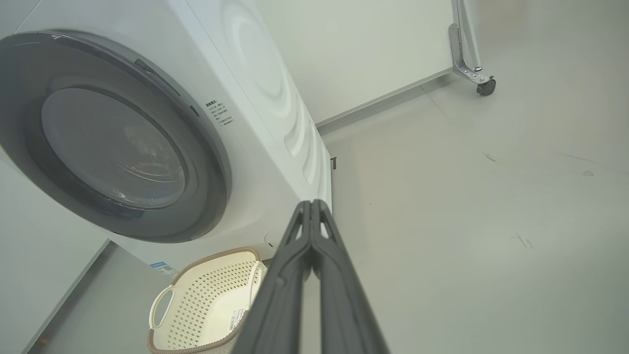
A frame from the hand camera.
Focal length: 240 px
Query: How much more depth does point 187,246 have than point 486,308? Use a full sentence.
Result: With point 486,308 set to zero depth, point 187,246 sits at 0.260 metres.
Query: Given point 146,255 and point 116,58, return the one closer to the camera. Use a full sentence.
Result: Depth-wise, of point 146,255 and point 116,58, the nearer is point 116,58.
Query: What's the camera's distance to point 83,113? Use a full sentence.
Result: In this image, the depth of point 83,113 is roughly 0.464 metres.
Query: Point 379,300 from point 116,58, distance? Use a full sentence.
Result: The 3D distance between point 379,300 and point 116,58 comes to 0.624 metres.
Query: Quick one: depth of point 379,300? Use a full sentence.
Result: The range from the camera to point 379,300 is 0.506 metres.
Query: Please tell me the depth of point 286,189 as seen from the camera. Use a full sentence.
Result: From the viewpoint of this photo, point 286,189 is 0.521 metres away.
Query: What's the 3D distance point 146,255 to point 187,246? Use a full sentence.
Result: In the real scene, point 146,255 and point 187,246 are separated by 0.165 metres, point to point.
